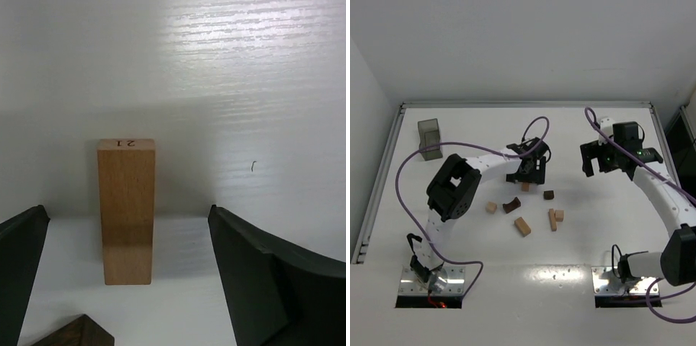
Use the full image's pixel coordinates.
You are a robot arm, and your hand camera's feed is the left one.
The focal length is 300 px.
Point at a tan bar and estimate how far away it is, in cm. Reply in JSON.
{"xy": [127, 211], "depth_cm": 13.5}
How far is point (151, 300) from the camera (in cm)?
17.7
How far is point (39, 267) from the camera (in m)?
0.166
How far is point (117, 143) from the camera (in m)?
0.130
